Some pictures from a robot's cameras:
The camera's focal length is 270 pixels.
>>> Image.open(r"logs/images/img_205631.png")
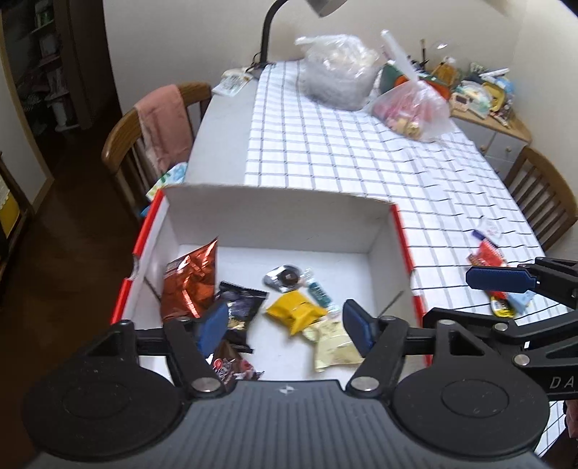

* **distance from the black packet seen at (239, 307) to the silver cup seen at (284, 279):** 83 mm
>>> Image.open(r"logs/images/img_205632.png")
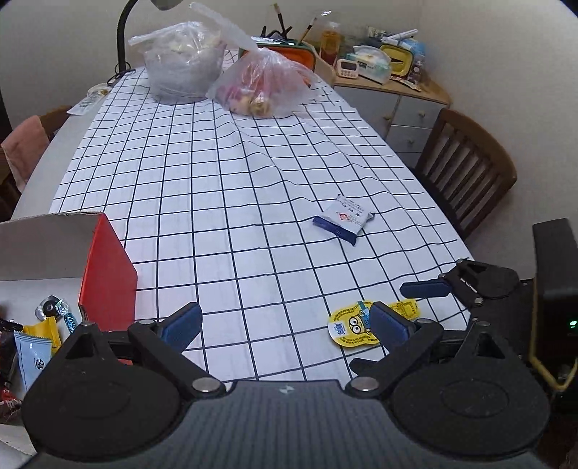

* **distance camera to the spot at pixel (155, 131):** 473 mm
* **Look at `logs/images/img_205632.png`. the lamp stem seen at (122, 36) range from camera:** 518 mm
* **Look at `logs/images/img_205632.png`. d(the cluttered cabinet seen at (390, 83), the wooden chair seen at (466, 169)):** 450 mm
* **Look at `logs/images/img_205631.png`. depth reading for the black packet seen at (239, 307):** 266 mm
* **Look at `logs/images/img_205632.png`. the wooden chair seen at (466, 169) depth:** 882 mm
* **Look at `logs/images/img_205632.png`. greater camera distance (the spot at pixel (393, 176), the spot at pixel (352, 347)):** The spot at pixel (393, 176)
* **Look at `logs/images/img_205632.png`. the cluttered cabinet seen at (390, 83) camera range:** 833 mm
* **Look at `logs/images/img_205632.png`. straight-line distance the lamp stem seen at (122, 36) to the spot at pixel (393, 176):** 847 mm
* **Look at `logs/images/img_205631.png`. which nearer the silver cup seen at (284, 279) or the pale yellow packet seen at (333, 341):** The pale yellow packet
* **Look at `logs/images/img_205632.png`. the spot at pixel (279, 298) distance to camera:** 294 mm
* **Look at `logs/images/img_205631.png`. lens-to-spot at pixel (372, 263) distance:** 353 mm
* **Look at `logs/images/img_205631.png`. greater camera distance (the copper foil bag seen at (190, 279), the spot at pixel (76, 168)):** The spot at pixel (76, 168)
